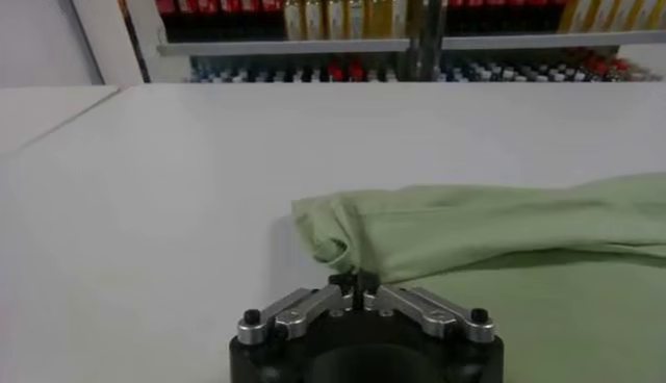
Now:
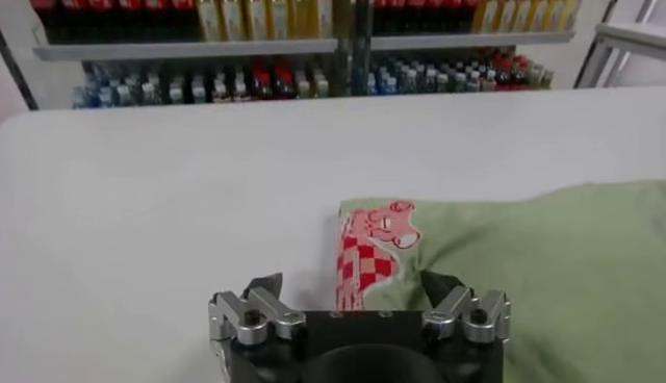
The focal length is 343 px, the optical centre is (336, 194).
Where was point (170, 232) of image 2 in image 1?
[222, 169]
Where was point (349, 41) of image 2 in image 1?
[420, 41]
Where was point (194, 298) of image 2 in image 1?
[228, 211]
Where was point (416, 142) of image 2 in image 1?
[449, 121]
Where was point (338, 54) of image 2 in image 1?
[410, 53]
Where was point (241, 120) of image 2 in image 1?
[297, 97]
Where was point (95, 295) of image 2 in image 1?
[163, 201]
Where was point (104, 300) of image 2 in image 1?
[168, 204]
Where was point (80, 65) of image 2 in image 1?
[188, 60]
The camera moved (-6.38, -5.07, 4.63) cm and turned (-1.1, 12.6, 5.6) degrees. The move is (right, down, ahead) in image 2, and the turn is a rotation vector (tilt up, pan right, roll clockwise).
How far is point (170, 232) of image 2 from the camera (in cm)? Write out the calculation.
Match in image 1: (222, 169)
Lens distortion: small
Without the rotation = (222, 169) rotated by (1.1, -12.6, -5.6) degrees = (127, 176)
Shift in y = 176 − 232 = -56 px
Pixels from centre = 176 − 194 = -18 px
Depth = (focal length × move down − pixels from centre × move ahead) / shift = (343 × (-5.07) − (-18) × 4.63) / (-56) = (-1739.01 − (-83.34)) / (-56) = -1655.67 / (-56) = 29.6 cm
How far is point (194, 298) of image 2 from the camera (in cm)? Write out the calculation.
Match in image 1: (228, 211)
Lens distortion: small
Without the rotation = (228, 211) rotated by (1.1, -12.6, -5.6) degrees = (140, 221)
Shift in y = 221 − 298 = -77 px
Pixels from centre = 221 − 194 = 27 px
Depth = (focal length × move down − pixels from centre × move ahead) / shift = (343 × (-5.07) − 27 × 4.63) / (-77) = (-1739.01 − 125.01) / (-77) = -1864.02 / (-77) = 24.2 cm
